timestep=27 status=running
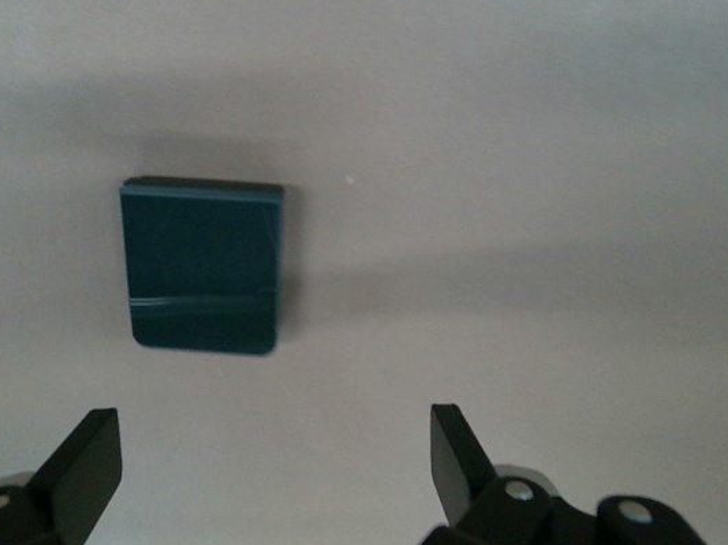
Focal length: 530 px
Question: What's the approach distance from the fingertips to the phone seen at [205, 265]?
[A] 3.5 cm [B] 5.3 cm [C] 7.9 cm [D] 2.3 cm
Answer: C

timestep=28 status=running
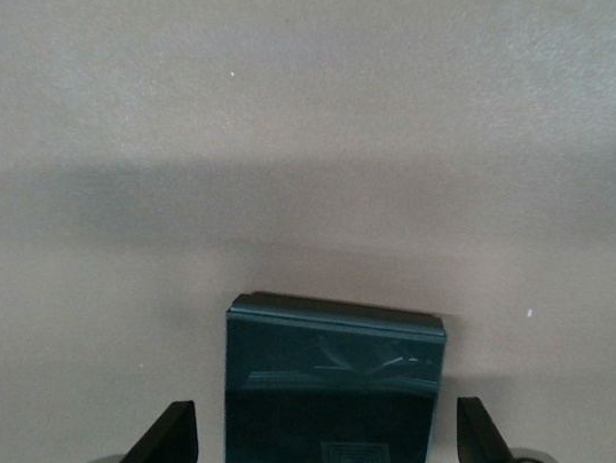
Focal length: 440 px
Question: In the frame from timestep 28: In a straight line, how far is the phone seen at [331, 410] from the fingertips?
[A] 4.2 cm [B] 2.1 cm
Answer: B

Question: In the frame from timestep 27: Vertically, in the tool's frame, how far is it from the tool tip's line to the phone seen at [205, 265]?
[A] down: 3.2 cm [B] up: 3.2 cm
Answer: B

